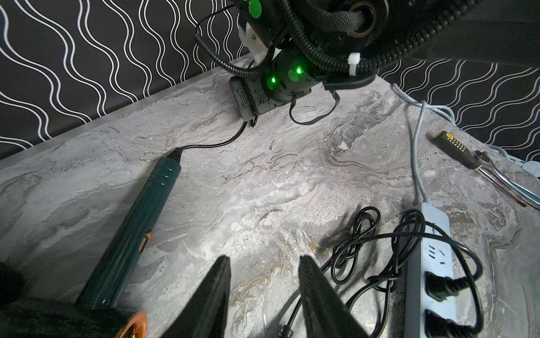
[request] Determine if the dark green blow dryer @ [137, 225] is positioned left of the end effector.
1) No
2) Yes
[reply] 2)
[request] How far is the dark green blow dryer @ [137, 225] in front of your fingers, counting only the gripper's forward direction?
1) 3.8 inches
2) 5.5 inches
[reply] 1)
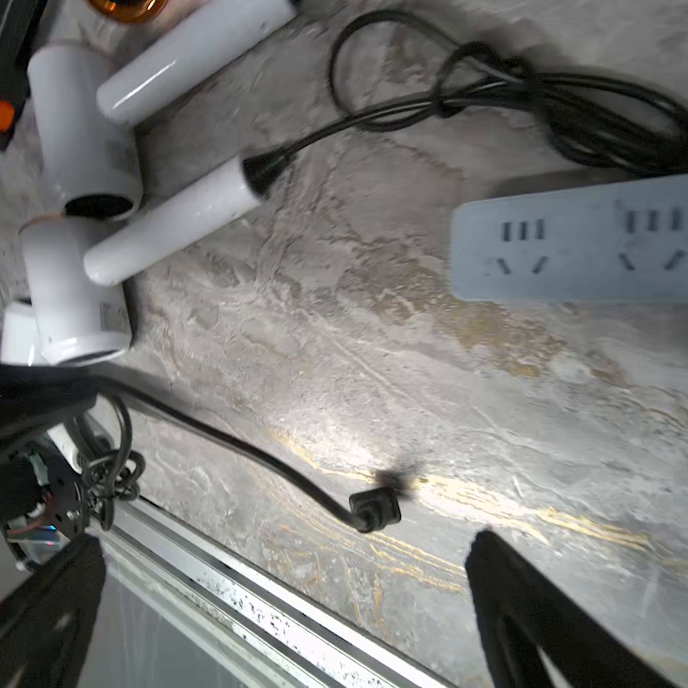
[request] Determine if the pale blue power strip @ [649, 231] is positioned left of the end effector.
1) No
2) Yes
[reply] 1)
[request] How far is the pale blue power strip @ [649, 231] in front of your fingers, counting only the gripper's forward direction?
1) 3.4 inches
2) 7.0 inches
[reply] 1)
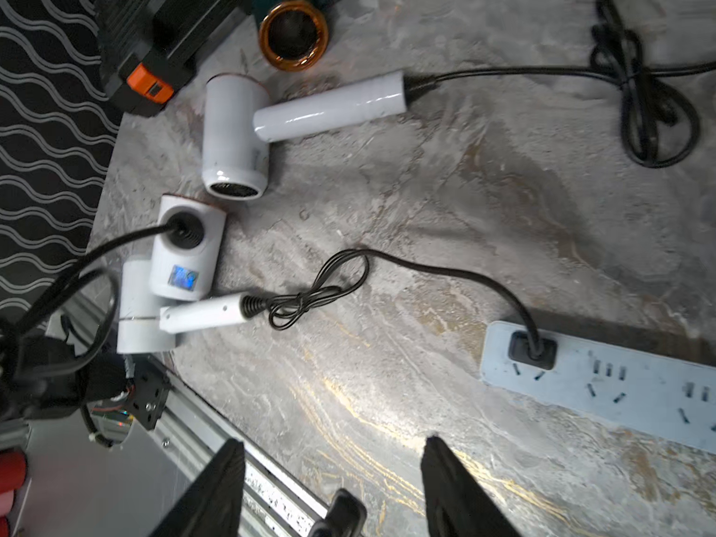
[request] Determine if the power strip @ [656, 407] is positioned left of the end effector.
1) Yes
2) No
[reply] 2)
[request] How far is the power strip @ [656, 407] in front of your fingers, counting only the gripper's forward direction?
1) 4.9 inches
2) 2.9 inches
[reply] 2)
